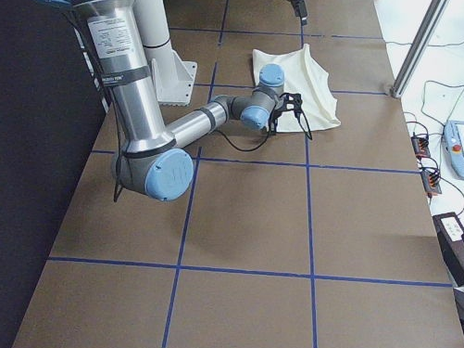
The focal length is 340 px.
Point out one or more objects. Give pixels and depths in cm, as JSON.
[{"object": "black power strip", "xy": [431, 178], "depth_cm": 128.0}]
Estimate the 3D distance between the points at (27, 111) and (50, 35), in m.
0.25
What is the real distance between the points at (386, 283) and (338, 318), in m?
0.18
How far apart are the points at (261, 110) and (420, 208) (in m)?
0.63
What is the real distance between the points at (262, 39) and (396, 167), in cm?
90.3
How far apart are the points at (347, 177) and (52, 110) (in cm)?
100.0
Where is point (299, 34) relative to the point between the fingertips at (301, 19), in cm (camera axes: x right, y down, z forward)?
3.9, -5.2, 28.5
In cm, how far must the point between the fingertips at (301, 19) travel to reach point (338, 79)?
29.8
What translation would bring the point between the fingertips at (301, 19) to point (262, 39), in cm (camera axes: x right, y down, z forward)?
-14.7, -2.2, 26.7
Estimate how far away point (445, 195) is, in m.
1.28
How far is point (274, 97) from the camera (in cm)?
101.5
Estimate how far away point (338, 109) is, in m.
1.39
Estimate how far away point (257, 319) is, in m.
0.94
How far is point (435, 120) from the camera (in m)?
1.51
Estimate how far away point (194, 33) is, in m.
1.70
